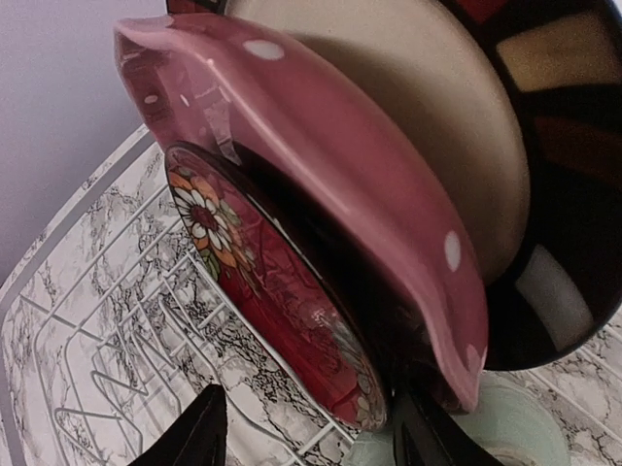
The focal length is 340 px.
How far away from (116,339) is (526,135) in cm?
32.8

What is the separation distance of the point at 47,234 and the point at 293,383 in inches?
17.98

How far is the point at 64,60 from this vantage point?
1.262 feet

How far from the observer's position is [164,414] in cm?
21.6

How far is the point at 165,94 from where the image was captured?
0.14 metres

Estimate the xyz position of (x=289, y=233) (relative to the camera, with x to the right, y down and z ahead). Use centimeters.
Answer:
(-0.4, 0.1, 8.9)

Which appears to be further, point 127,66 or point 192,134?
point 192,134

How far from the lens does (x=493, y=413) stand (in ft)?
0.47

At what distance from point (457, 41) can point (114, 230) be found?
0.39 metres

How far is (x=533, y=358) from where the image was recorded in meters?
0.09

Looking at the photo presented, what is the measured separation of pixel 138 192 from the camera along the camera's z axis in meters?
0.37

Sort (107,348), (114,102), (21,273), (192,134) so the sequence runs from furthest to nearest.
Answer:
(114,102)
(21,273)
(107,348)
(192,134)

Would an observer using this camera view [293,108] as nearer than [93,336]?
Yes

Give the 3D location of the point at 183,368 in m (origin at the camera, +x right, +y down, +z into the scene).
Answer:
(-0.092, 0.106, 0.232)

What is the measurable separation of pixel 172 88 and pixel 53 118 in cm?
46.6

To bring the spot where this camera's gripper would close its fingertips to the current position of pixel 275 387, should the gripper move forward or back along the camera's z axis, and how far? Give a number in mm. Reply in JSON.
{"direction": "forward", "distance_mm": 111}

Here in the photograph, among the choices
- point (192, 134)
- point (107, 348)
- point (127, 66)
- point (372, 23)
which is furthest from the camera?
point (107, 348)

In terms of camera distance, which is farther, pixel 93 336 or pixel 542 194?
pixel 93 336

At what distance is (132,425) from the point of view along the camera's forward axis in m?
0.22

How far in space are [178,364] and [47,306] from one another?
24.6cm

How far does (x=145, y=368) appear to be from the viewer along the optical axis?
9.53 inches

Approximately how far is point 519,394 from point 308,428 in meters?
0.13

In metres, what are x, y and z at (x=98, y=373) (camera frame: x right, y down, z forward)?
(-0.191, 0.134, 0.254)

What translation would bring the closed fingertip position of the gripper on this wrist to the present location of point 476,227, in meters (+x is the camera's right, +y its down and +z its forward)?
(0.053, -0.053, 0.001)

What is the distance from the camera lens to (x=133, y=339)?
26.1 centimetres

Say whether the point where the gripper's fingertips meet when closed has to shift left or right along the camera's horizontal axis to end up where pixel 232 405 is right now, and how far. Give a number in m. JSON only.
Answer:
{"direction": "left", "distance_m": 0.049}

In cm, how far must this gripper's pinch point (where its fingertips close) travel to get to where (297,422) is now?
11.8
